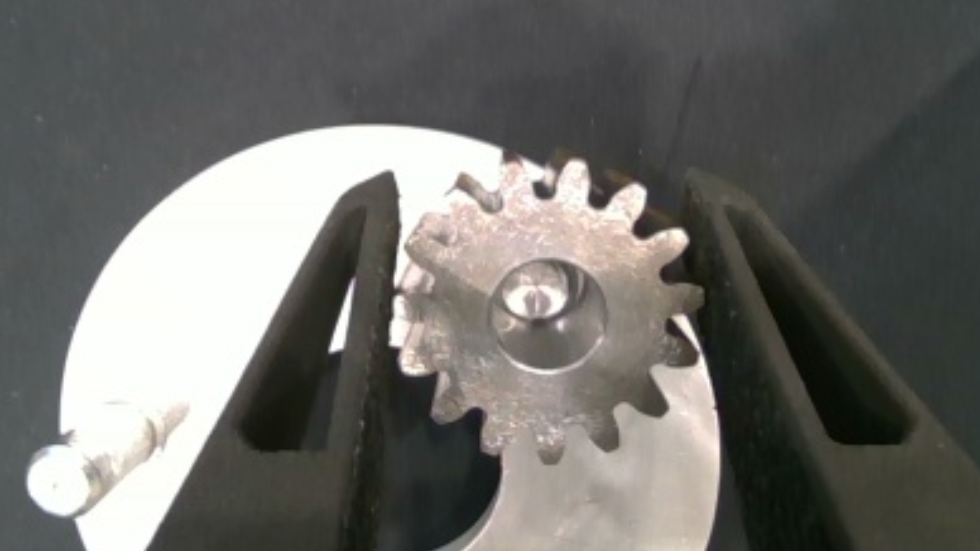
<question>Tell me how long the bare pin is, end to end. Answer in a sentence.</question>
<answer>Measured along its longest side, the bare pin is about 3 cm.</answer>
<question>Depth of the bare pin from the viewer? Answer in a sentence.</question>
<answer>Looking through the camera, the bare pin is about 16 cm away.</answer>
<question>check: width of the bare pin < 3 cm?</question>
<answer>yes</answer>
